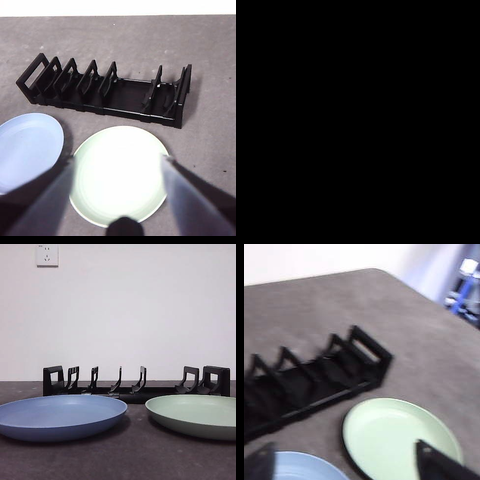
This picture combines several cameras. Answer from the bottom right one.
As far as I can tell, the rack at [260, 393] is 56 centimetres from the camera.
The depth of the surface at [320, 326] is 82 centimetres.
In this photo, of the surface at [245, 476] and the surface at [295, 246], the one closer to the camera is the surface at [245, 476].
The distance between the lens and the surface at [422, 462] is 12 centimetres.
The estimated distance from the surface at [320, 326] to the rack at [260, 393] is 31 centimetres.
The camera's distance to the surface at [359, 420] comes out to 60 centimetres.
Between the surface at [347, 320] and the surface at [269, 345], the one closer to the camera is the surface at [269, 345].
